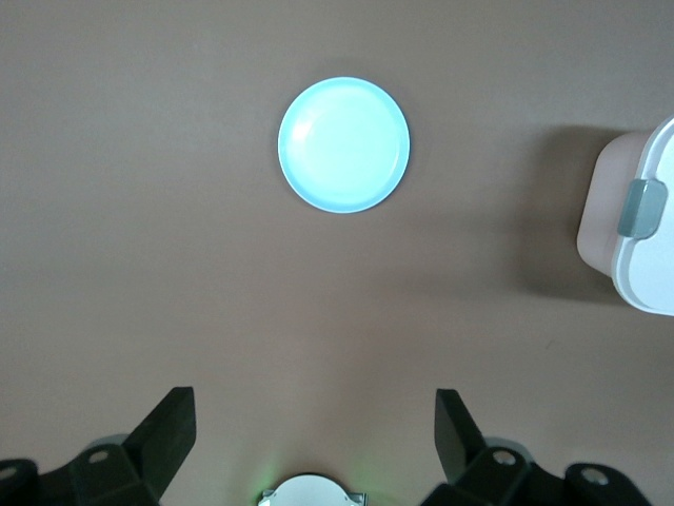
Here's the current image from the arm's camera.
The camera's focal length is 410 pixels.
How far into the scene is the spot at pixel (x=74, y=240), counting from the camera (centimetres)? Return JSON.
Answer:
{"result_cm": 63.3}
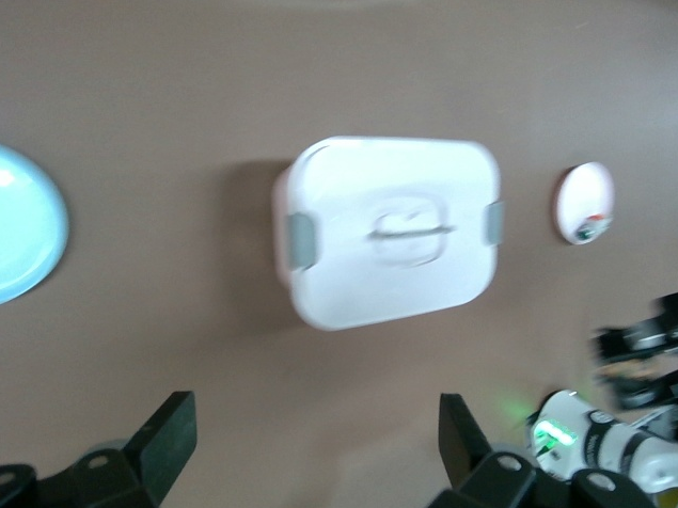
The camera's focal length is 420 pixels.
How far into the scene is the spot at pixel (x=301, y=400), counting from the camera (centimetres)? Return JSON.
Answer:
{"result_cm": 69.1}
